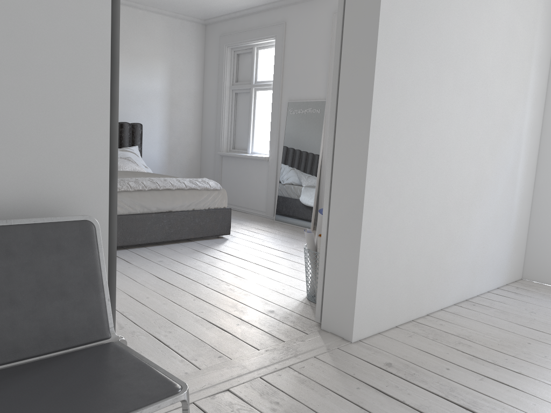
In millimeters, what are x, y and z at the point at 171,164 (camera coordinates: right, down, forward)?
(-1584, -620, 7296)

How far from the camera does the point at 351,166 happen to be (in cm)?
249

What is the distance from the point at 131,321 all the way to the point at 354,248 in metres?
1.29

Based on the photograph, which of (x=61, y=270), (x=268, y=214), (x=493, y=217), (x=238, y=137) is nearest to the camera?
(x=61, y=270)

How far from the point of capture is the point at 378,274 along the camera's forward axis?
103 inches

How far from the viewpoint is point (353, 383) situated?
2.11 m

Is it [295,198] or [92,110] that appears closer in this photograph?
[92,110]

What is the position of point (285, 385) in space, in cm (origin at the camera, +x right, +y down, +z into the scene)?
(4, 78, 206)

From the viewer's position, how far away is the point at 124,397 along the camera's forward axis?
1.06 metres

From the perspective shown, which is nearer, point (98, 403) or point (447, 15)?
point (98, 403)

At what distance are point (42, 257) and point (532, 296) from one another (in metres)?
3.47

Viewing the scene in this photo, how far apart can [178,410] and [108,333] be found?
24.1 inches

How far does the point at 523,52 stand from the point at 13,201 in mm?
3494

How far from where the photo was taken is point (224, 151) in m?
7.19

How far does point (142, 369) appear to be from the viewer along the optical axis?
3.92 ft

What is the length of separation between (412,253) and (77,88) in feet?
6.85

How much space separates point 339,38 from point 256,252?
2.39 m

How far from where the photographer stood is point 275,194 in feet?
20.8

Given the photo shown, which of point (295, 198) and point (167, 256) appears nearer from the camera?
point (167, 256)

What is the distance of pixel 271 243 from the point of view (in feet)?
15.9

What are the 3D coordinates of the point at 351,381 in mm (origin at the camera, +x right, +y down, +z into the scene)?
(338, 788, 2133)

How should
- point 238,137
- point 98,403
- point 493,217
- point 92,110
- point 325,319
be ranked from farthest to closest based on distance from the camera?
1. point 238,137
2. point 493,217
3. point 325,319
4. point 92,110
5. point 98,403

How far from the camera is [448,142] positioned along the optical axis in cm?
293
